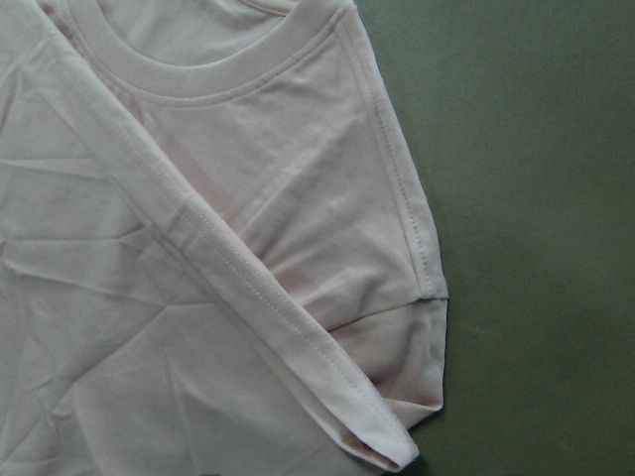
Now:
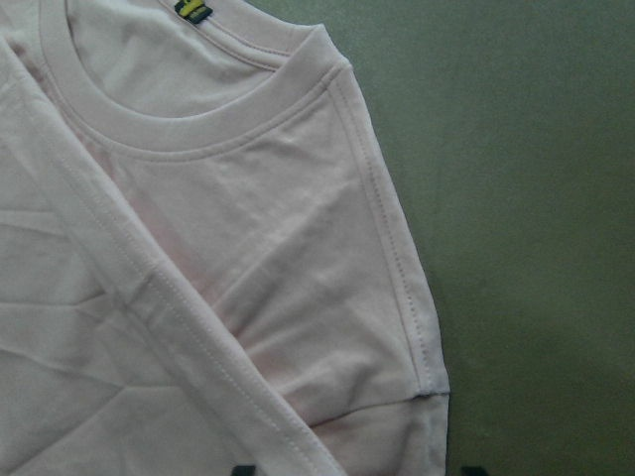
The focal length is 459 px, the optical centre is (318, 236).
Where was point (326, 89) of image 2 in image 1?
[333, 30]
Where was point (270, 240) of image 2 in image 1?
[286, 173]
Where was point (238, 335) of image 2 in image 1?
[262, 257]
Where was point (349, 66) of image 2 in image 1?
[354, 7]
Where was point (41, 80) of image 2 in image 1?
[70, 37]
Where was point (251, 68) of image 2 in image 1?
[263, 15]
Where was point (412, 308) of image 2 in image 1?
[414, 227]
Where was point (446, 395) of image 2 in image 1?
[445, 300]
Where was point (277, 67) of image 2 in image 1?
[287, 12]
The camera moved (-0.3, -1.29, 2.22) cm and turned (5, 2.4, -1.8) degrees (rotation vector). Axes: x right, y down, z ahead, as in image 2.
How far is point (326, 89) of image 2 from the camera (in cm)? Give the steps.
Match in image 1: (333, 30)
Lens distortion: small
Without the rotation = (333, 30) rotated by (-5, -2.4, 1.8) degrees = (319, 77)
Shift in y = 77 − 89 = -12 px
Pixels from centre = 77 − 236 = -159 px
Depth = (focal length × move down − pixels from centre × move ahead) / shift = (459 × (-1.29) − (-159) × 2.22) / (-12) = (-592.11 − (-352.98)) / (-12) = -239.13 / (-12) = 19.9 cm
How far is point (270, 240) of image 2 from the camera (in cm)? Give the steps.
Match in image 1: (286, 173)
Lens distortion: small
Without the rotation = (286, 173) rotated by (-5, -2.4, 1.8) degrees = (268, 212)
Shift in y = 212 − 240 = -28 px
Pixels from centre = 212 − 236 = -24 px
Depth = (focal length × move down − pixels from centre × move ahead) / shift = (459 × (-1.29) − (-24) × 2.22) / (-28) = (-592.11 − (-53.28)) / (-28) = -538.83 / (-28) = 19.2 cm
